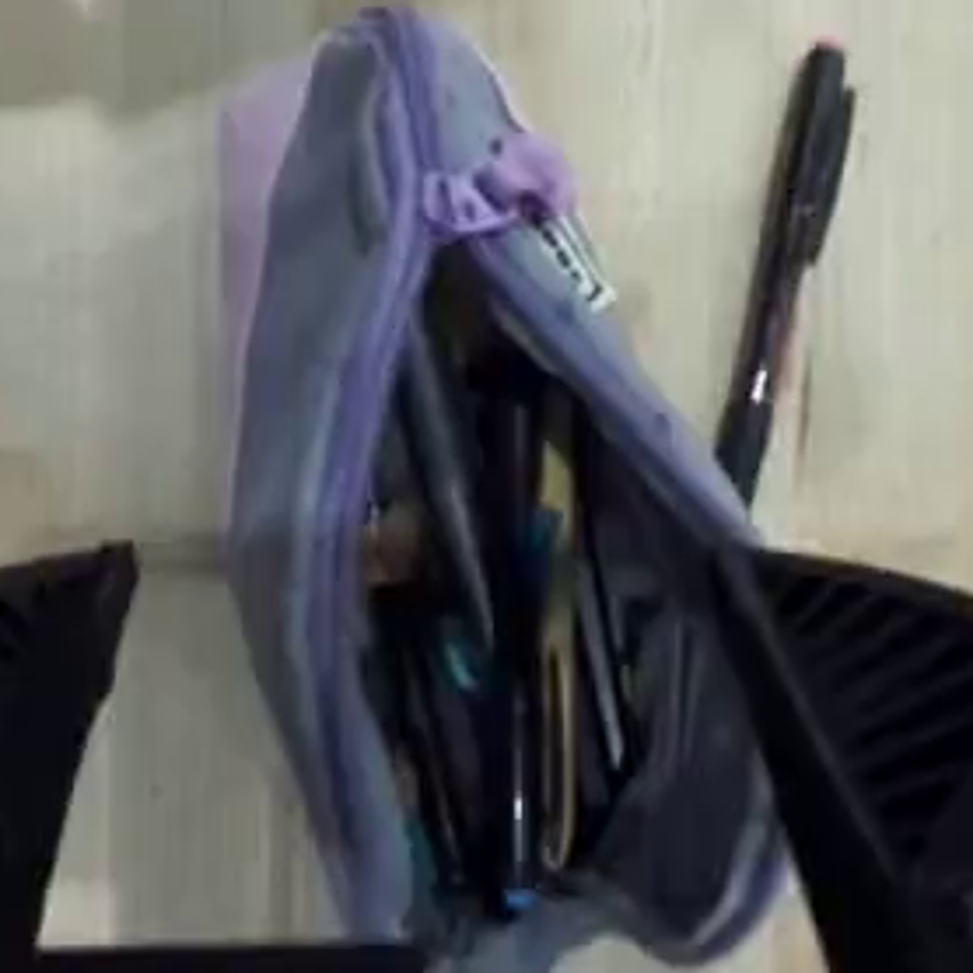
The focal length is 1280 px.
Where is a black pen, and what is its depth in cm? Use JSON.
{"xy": [820, 117], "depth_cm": 32.9}
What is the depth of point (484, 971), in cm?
29.8
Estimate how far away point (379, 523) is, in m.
0.300
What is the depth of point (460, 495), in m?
0.293
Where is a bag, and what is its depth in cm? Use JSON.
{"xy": [390, 173], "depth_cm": 23.7}
